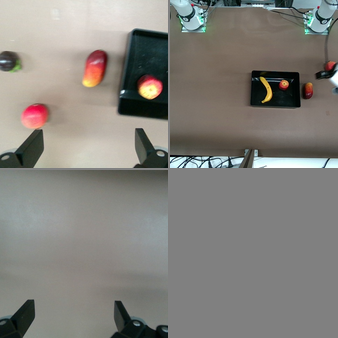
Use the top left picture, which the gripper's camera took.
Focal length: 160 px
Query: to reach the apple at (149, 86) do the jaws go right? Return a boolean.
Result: True
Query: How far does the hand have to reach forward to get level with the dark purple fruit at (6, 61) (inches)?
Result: 11.7 inches.
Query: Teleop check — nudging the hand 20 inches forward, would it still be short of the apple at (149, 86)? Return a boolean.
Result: False
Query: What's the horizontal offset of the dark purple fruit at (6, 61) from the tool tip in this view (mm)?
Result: 264 millimetres left.
